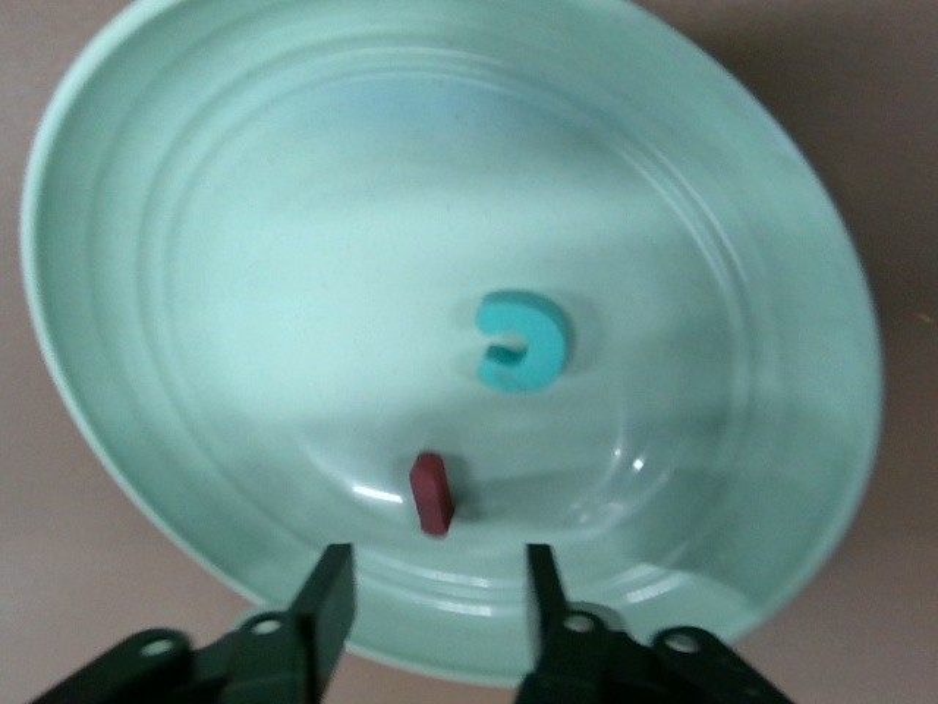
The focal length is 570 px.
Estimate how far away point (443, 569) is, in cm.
18.2
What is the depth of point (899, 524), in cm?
14.8
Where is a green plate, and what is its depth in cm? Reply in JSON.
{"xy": [178, 264], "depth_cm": 14.2}
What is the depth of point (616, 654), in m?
0.11
